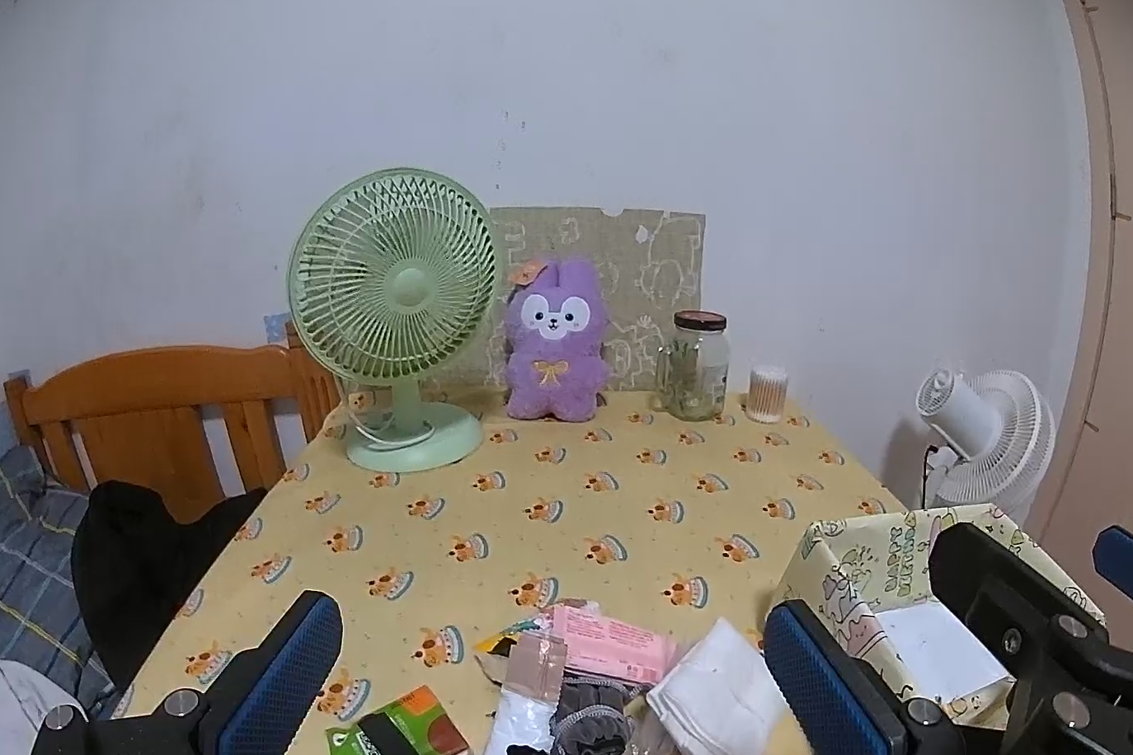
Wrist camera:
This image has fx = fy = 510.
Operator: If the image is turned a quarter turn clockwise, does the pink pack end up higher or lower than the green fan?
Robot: lower
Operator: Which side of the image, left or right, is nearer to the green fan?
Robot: left
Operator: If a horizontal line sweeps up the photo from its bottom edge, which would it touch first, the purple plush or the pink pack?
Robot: the pink pack
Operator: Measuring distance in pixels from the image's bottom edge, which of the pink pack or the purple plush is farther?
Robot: the purple plush
